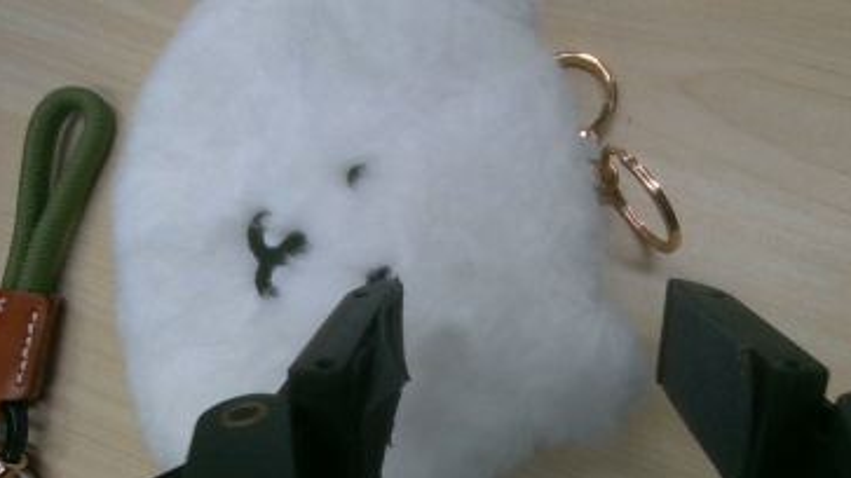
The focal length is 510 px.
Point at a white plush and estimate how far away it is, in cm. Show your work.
Pixel: (366, 235)
Edge pixels: (119, 294), (598, 220)
Size in pixels = √((598 − 119)² + (294 − 220)²) = 485 px
Physical size ≈ 13.5 cm
Distance = focal length × physical size ÷ size in pixels = 510 × 13.5 ÷ 485 = 14.2 cm
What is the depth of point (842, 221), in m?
0.129
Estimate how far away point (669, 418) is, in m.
0.132
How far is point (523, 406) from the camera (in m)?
0.127
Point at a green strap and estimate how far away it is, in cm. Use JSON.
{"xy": [55, 176], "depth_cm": 16.9}
